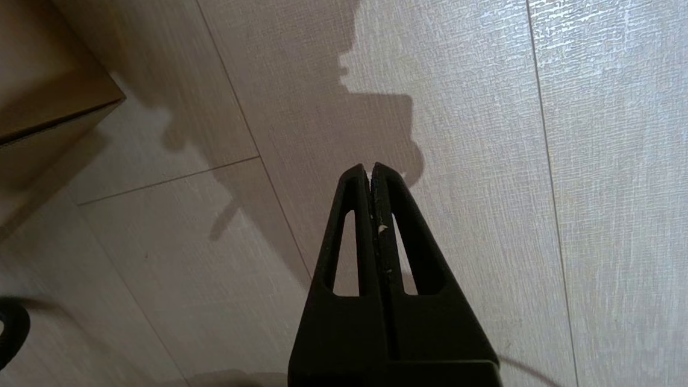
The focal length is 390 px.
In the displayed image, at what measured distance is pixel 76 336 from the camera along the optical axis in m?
0.47

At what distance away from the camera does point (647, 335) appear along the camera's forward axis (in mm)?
326

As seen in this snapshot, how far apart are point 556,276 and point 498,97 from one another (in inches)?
6.23

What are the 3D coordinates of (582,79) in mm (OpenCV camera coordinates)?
(152, -73, 247)

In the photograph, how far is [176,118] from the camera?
312mm

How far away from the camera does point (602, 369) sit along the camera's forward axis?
35.0 cm

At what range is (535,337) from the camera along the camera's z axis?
13.69 inches

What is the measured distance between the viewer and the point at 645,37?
23.1 cm

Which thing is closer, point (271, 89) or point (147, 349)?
point (271, 89)

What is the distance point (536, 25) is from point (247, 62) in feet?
0.64

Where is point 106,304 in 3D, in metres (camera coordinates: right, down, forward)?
(-0.270, 0.127, 0.436)

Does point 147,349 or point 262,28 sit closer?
point 262,28

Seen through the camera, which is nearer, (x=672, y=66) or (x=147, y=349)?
(x=672, y=66)

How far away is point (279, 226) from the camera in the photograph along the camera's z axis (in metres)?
0.34

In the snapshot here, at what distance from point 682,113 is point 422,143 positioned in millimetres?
162

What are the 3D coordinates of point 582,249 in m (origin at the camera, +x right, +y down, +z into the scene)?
(0.183, 0.043, 0.301)

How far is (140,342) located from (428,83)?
1.421ft

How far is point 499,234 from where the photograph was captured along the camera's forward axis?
0.31m

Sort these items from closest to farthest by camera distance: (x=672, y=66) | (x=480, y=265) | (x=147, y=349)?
(x=672, y=66), (x=480, y=265), (x=147, y=349)

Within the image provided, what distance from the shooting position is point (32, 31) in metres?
0.25

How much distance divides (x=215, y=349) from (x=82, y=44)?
0.33m

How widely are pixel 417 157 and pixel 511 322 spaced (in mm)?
177

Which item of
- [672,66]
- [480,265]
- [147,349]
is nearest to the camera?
[672,66]
